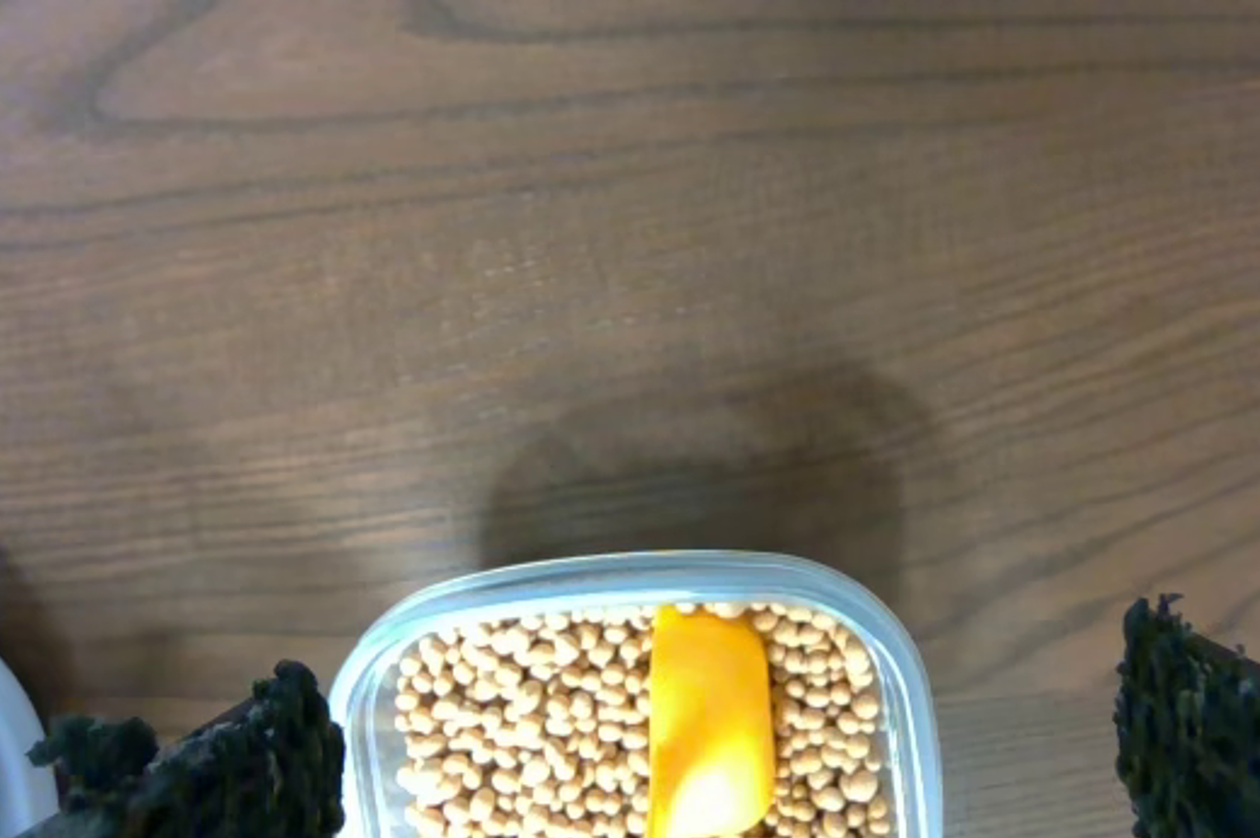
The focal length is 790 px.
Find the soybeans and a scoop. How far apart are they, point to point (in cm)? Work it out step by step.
Soybeans: pixel (514, 730), depth ≈ 22.0 cm
Scoop: pixel (711, 730), depth ≈ 20.6 cm
Offset across the image ≈ 5.5 cm
Depth offset = 22.0 − 20.6 = 1.4 cm
Distance = √(offset across the image² + depth offset²) = √(5.5² + 1.4²) = 5.7 cm
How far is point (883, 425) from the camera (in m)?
0.269
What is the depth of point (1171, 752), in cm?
7.9
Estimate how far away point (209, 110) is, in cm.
27.5
